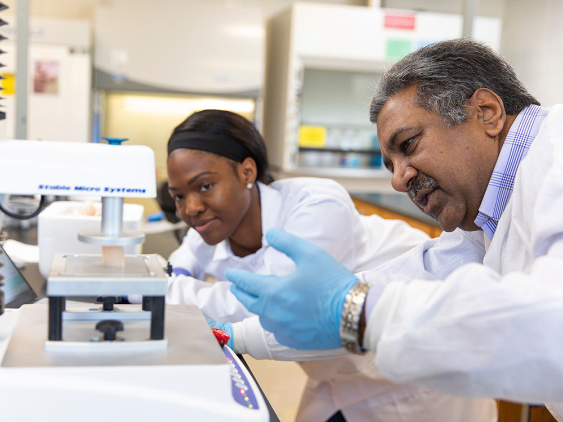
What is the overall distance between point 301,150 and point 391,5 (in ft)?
5.37

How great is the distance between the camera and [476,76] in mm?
1040

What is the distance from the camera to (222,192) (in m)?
1.58

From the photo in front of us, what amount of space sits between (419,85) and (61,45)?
3294mm

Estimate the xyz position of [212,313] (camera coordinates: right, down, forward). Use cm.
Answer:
(-16, 24, 131)

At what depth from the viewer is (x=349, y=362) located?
4.54 feet

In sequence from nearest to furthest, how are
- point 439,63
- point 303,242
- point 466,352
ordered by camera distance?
point 466,352, point 303,242, point 439,63

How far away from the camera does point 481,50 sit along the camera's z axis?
3.51 feet

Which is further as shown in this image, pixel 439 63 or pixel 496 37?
pixel 496 37

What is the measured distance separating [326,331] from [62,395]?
0.33 meters

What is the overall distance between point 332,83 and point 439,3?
1.44 metres

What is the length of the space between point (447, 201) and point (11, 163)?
2.53 ft

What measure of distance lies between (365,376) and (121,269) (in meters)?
0.87

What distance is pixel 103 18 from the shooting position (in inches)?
148

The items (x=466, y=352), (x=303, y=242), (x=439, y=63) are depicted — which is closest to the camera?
(x=466, y=352)

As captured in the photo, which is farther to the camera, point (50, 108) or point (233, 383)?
point (50, 108)

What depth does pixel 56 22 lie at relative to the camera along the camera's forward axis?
368cm

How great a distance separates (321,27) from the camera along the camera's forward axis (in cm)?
400

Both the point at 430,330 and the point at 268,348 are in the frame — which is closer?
the point at 430,330

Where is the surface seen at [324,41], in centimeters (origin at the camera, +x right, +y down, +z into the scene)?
(31, -124, 402)

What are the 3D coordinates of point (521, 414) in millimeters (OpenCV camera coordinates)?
(797, 677, 1834)

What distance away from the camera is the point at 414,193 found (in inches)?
43.4

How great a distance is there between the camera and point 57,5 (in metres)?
4.34
